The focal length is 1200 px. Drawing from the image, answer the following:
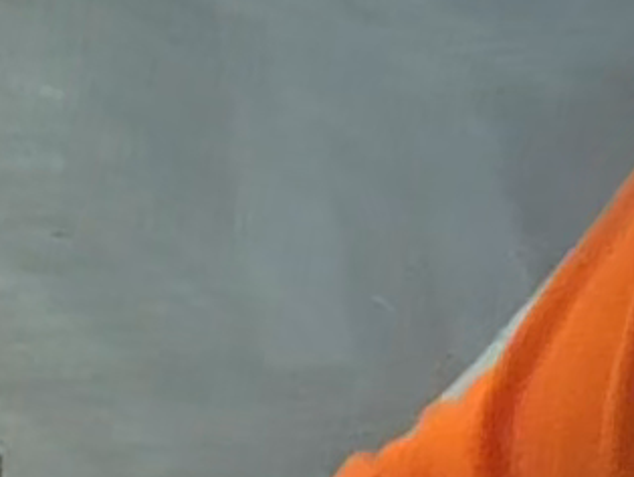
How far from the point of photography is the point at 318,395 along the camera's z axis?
1.850 meters

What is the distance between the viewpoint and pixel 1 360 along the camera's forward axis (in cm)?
180.3

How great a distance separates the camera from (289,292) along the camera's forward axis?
200.7 centimetres

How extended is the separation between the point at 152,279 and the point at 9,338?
25.0cm

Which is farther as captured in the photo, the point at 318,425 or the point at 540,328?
the point at 318,425

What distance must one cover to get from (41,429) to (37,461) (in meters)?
0.068

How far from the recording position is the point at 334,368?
1922 millimetres

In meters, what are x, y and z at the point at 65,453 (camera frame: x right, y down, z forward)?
(-0.350, 0.301, 1.682)

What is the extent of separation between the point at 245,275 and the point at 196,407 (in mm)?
302

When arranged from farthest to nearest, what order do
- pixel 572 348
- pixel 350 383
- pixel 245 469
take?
pixel 350 383, pixel 245 469, pixel 572 348

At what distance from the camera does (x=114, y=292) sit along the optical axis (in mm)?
1919

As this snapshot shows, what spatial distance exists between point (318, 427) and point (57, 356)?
40.1cm

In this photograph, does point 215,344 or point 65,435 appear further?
point 215,344

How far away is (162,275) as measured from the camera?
1.964 meters

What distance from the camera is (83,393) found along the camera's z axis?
1.769 metres

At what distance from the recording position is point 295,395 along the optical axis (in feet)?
6.020

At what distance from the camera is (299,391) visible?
184.3cm

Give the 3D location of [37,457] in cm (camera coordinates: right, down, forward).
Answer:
(-38.5, 30.3, 166.5)

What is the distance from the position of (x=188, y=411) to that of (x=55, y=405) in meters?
0.191

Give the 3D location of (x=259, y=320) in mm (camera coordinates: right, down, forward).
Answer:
(-93, 134, 1958)

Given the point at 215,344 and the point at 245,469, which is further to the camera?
the point at 215,344

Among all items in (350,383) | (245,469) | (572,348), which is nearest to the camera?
(572,348)

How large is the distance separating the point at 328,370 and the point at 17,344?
0.479m
